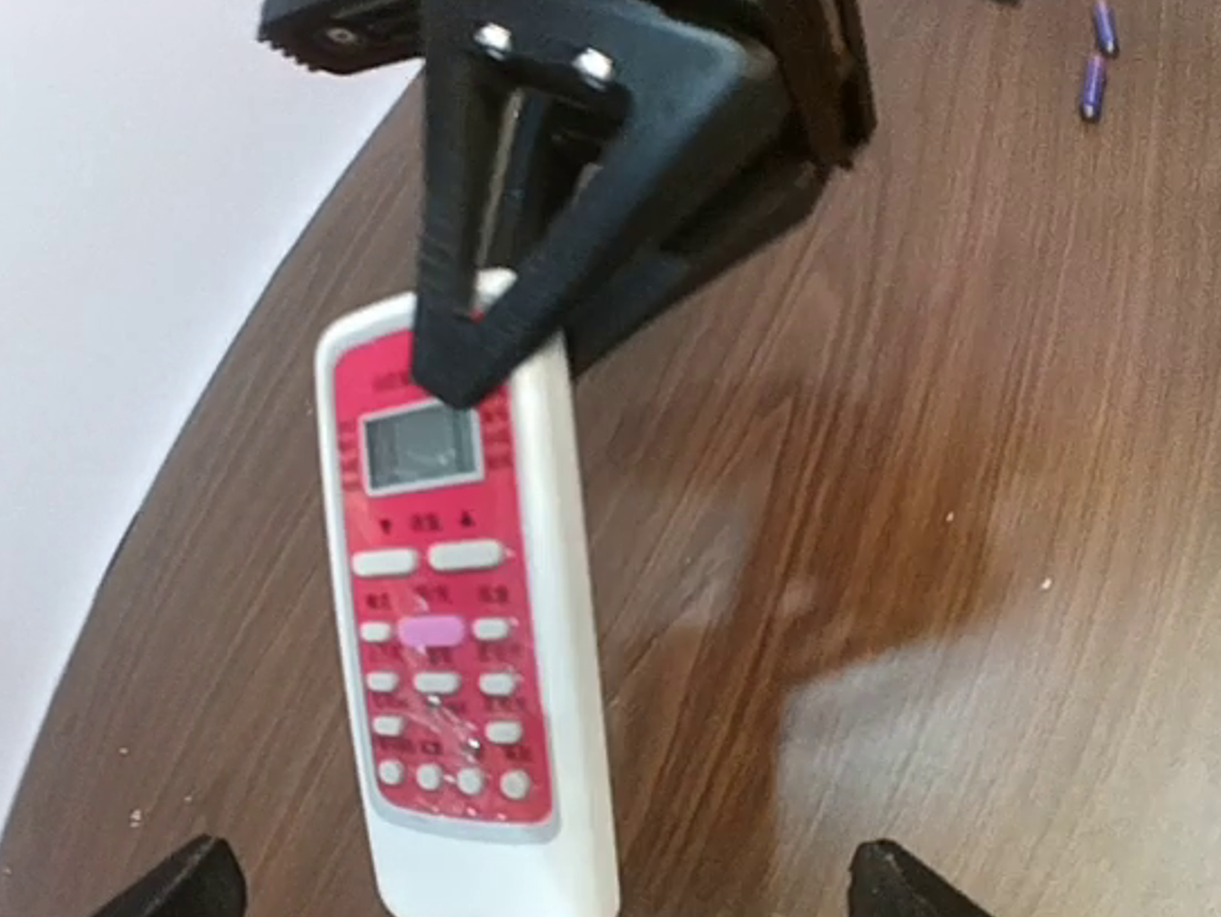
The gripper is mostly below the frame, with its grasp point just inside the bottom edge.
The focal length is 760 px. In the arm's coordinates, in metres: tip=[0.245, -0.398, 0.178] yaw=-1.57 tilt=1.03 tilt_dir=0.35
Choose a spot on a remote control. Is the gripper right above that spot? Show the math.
Remote control: at (453, 508)
Spot straight below the gripper: (790, 877)
Gap right in the image ≈ -0.022 m
Gap up in the image ≈ 0.067 m
Image right, in the arm's axes = (cos(yaw), sin(yaw)) = (cos(-1.57), sin(-1.57)) = (0.001, -1.000)
Image up, in the arm's axes = (-sin(yaw), cos(yaw)) = (1.000, 0.001)
Move = gap right × image right + gap up × image up = -0.022 × (0.001, -1.000) + 0.067 × (1.000, 0.001) = (0.067, 0.022) m
Target = tip + move = (0.245, -0.398) + (0.067, 0.022) = (0.312, -0.376) m
Length of the move = √(0.067² + 0.022²) = 0.071 m
Lined up (within 0.02 m)? 0.071 ≥ 0.02, so no
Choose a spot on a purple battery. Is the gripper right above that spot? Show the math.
Purple battery: at (1093, 82)
Spot straight below the gripper: (790, 877)
Gap right in the image ≈ 0.219 m
Gap up in the image ≈ 0.305 m
Image right, in the arm's axes = (cos(yaw), sin(yaw)) = (cos(-1.57), sin(-1.57)) = (0.001, -1.000)
Image up, in the arm's axes = (-sin(yaw), cos(yaw)) = (1.000, 0.001)
Move = gap right × image right + gap up × image up = 0.219 × (0.001, -1.000) + 0.305 × (1.000, 0.001) = (0.305, -0.219) m
Target = tip + move = (0.245, -0.398) + (0.305, -0.219) = (0.550, -0.617) m
Length of the move = √(0.305² + (-0.219)²) = 0.375 m
Lined up (within 0.02 m)? 0.375 ≥ 0.02, so no
